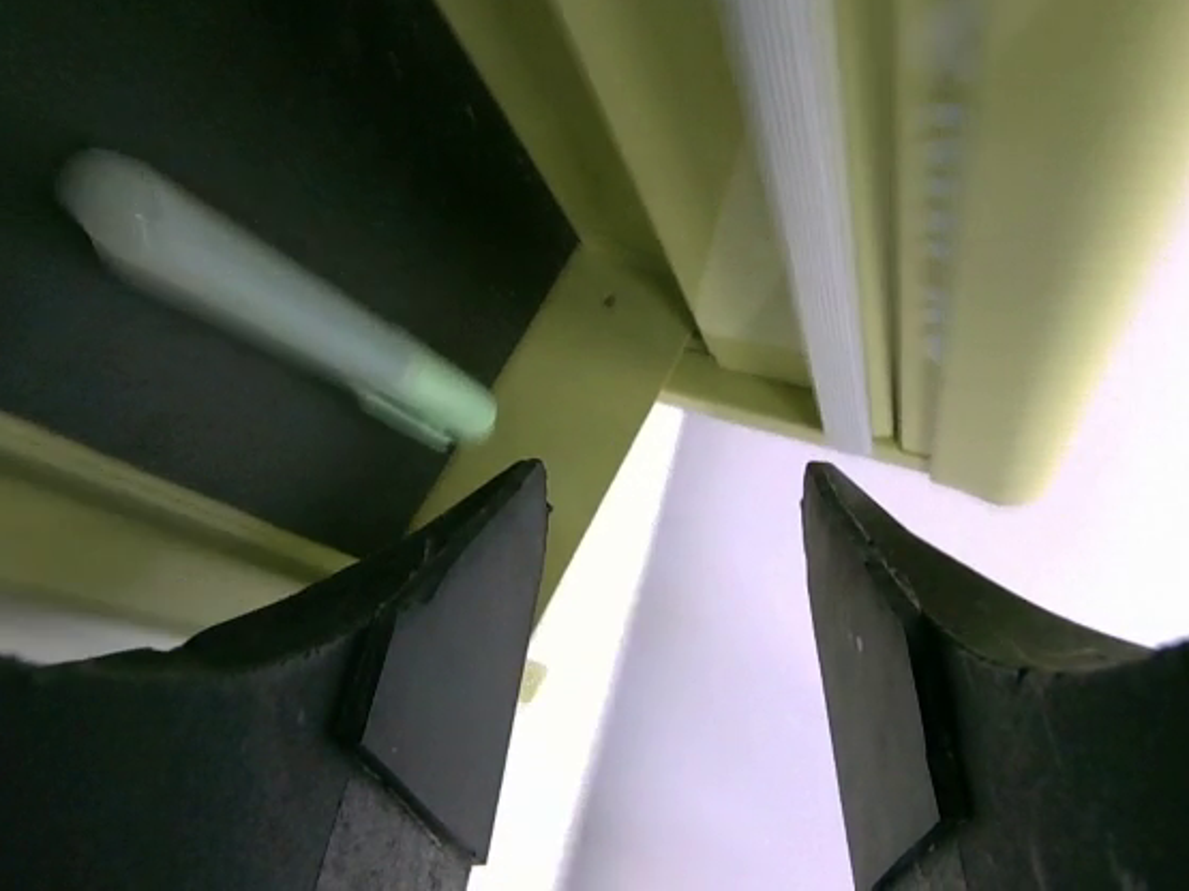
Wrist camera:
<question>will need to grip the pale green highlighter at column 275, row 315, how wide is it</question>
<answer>That'd be about 0.018m.</answer>
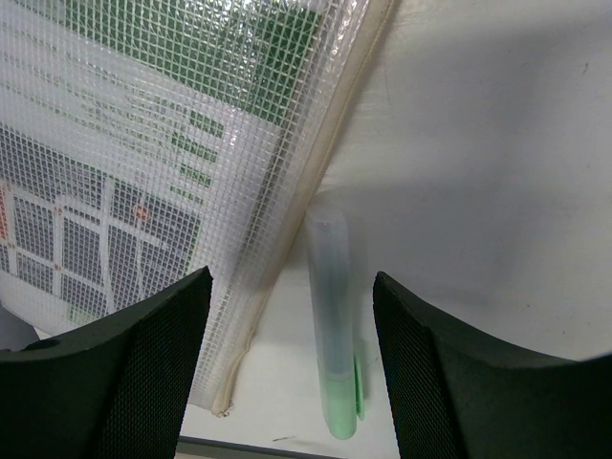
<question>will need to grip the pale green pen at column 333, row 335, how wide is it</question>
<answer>That'd be about 0.017m.</answer>
